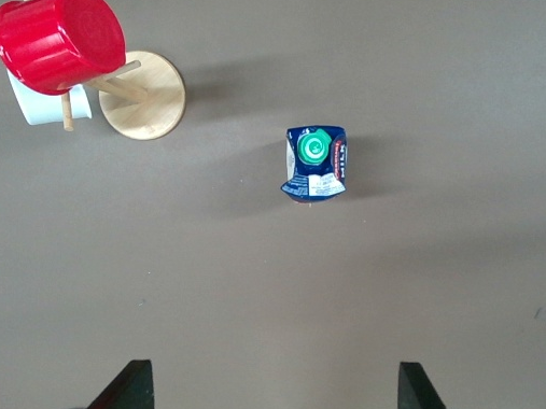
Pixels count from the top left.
Looking through the camera, pixel 74,346 is about 26.9 in away.
The range from the camera to pixel 4,78 is 25.6 in.
As the crow flies, pixel 157,42 to pixel 98,350 is 19.1 in.
Measured point to point, pixel 159,168 and pixel 74,346 are 12.8 in apart.
Going straight from pixel 4,78 to pixel 421,352 covers 29.7 in.
The distance between the lens and pixel 363,383 is 25.3 in.
The image puts pixel 159,168 at a depth of 25.2 in.
